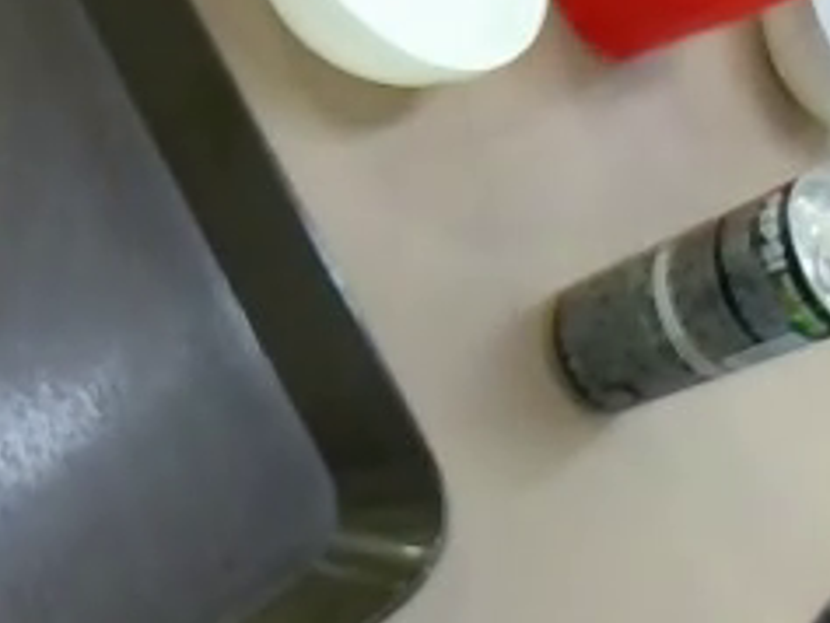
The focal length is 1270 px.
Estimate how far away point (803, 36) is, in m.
0.568
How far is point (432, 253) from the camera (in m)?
0.433
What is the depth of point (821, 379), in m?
0.556
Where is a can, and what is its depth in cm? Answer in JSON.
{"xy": [782, 274], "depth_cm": 36.8}
